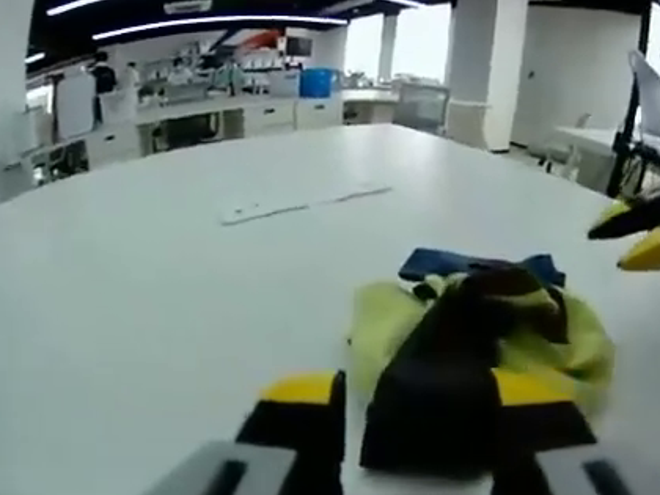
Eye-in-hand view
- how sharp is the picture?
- pretty soft, with some blur up close
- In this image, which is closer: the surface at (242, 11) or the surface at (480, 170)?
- the surface at (480, 170)
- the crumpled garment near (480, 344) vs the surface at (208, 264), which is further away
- the surface at (208, 264)
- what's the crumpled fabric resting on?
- it's resting on a big white table.
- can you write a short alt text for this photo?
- a robot gripper with yellow-tipped fingers reaches toward a crumpled bundle of fabric in a bright office or lab space.
